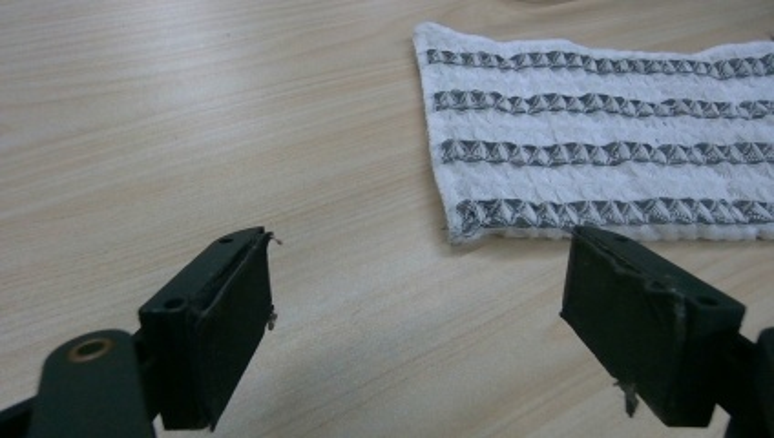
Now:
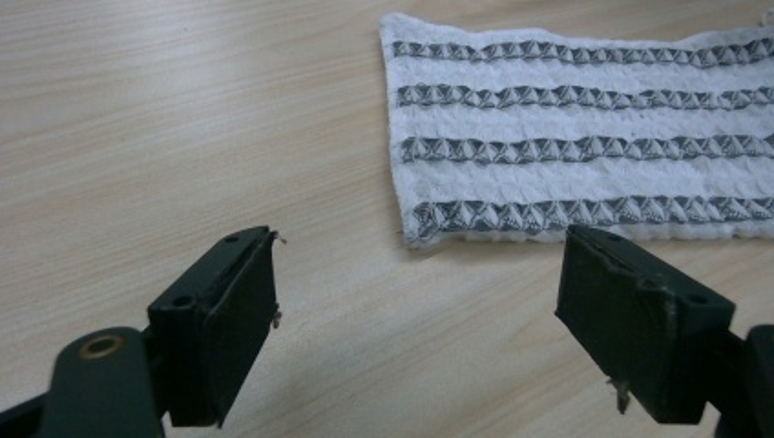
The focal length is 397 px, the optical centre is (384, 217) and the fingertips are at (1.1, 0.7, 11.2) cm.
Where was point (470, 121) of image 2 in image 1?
[503, 125]
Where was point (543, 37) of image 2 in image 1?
[568, 48]
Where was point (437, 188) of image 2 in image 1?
[477, 188]
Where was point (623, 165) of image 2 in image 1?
[650, 169]
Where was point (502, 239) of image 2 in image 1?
[539, 236]
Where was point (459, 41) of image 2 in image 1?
[488, 50]
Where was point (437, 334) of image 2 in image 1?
[482, 323]
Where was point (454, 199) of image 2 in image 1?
[494, 198]
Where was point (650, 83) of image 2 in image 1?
[672, 92]
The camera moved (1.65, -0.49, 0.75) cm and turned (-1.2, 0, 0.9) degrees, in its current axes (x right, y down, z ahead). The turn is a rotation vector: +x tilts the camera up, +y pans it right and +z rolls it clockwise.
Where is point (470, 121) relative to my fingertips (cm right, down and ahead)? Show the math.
Same point in image 1: (503, 125)
Lens distortion: small
Without the rotation = (503, 125) rotated by (1.2, 0, -0.9) degrees = (502, 114)
Parallax in x = 502 - 470 = 32 px
Pixels from centre = 502 - 384 = 118 px
Depth = (focal length * move right - pixels from centre * move ahead) / parallax = (397 * 1.65 - 118 * 0.75) / 32 = (655.05 - 88.5) / 32 = 566.55 / 32 = 17.7 cm
Right of the camera = (x - centre x) * depth / focal length = (470 - 384) * 17.7 / 397 = 3.8 cm
Down from the camera = (y - centre y) * depth / focal length = (121 - 217) * 17.7 / 397 = -4.3 cm
Offset = (right, down, depth) - fingertips = (3.8, -4.3, 17.7) - (1.1, 0.7, 11.2) = (2.7, -5.0, 6.5) cm
Between the fingers? no
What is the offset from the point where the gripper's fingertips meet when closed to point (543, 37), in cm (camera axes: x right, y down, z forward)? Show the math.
Same point in image 1: (568, 48)
Lens distortion: small
Without the rotation = (568, 48) rotated by (1.2, 0, -0.9) degrees = (567, 35)
Parallax in x = 567 - 543 = 24 px
Pixels from centre = 567 - 384 = 183 px
Depth = (focal length * move right - pixels from centre * move ahead) / parallax = (397 * 1.65 - 183 * 0.75) / 24 = (655.05 - 137.25) / 24 = 517.8 / 24 = 21.6 cm
Right of the camera = (x - centre x) * depth / focal length = (543 - 384) * 21.6 / 397 = 8.7 cm
Down from the camera = (y - centre y) * depth / focal length = (37 - 217) * 21.6 / 397 = -9.8 cm
Offset = (right, down, depth) - fingertips = (8.7, -9.8, 21.6) - (1.1, 0.7, 11.2) = (7.6, -10.5, 10.4) cm
Between the fingers? no
